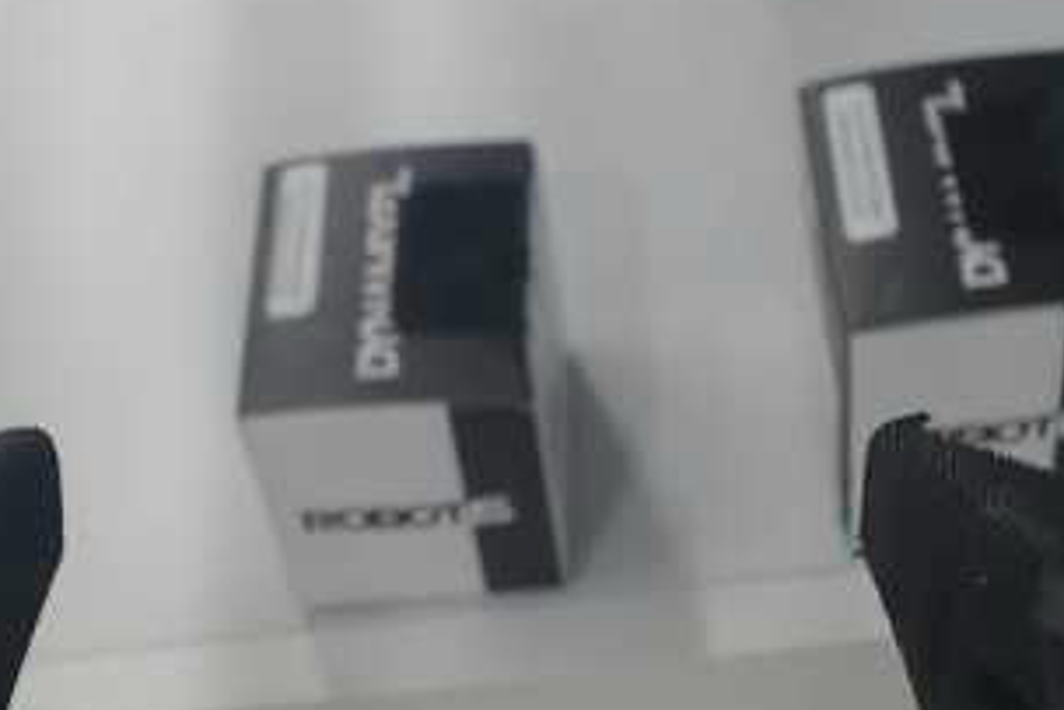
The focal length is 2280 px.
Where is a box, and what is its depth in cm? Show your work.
Pixel: (407, 361)
Edges: (385, 153), (417, 596)
Size in the image = √((417 − 385)² + (596 − 153)²) = 444 px
Real size ≈ 7.6 cm
Distance = focal length × real size ÷ size in the image = 2280 × 7.6 ÷ 444 = 39.0 cm
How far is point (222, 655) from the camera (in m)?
0.392
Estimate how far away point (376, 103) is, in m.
0.476
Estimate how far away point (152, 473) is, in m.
0.421
